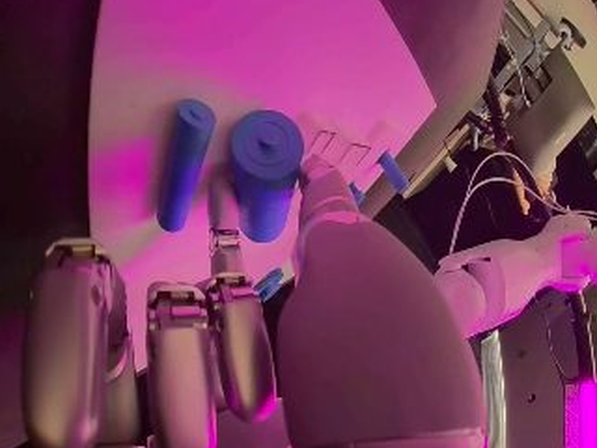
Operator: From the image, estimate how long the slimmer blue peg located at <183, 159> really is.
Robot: 4.6 cm
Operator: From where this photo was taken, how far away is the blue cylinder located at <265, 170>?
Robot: 10.7 cm
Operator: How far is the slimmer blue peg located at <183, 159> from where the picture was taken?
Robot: 8.3 cm
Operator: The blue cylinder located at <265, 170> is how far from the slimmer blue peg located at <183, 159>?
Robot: 3.7 cm
